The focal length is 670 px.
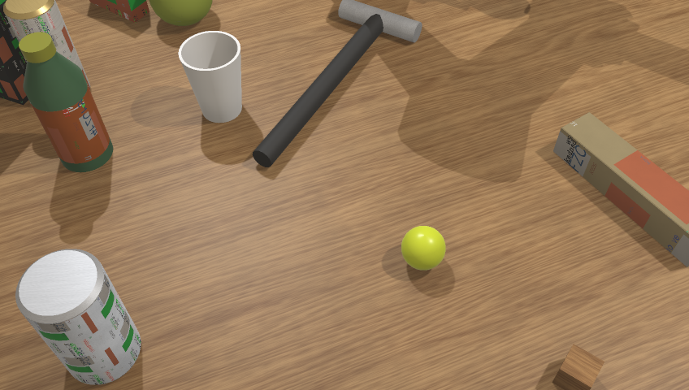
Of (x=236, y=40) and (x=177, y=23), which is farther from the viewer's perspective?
(x=177, y=23)

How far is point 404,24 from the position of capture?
2.803ft

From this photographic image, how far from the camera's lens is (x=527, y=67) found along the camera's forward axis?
83.8cm

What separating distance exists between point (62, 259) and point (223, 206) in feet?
0.689

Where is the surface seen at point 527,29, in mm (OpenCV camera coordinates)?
(242, -219, 884)

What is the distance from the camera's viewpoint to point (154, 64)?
849 mm

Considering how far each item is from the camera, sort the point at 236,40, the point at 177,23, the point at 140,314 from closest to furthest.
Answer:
1. the point at 140,314
2. the point at 236,40
3. the point at 177,23

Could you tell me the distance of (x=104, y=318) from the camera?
0.524 meters

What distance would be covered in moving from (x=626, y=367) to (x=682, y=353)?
0.055 metres

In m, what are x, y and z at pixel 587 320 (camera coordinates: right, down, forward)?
(0.225, 0.116, 0.619)

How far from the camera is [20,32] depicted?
714 mm

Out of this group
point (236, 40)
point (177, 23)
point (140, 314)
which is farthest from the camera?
point (177, 23)

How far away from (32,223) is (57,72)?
0.162 meters

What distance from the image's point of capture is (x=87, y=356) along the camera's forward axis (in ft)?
1.771

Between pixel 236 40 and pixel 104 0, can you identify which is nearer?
pixel 236 40

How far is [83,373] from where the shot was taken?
1.845 ft

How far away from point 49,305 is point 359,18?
0.548m

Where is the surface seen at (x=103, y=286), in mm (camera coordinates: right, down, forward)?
(-185, 70, 514)

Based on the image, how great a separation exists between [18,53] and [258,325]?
0.440 meters

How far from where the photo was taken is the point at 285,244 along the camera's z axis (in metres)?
0.676

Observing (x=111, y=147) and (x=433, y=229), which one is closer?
(x=433, y=229)

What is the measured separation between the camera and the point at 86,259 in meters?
0.522

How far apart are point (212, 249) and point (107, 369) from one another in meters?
0.157
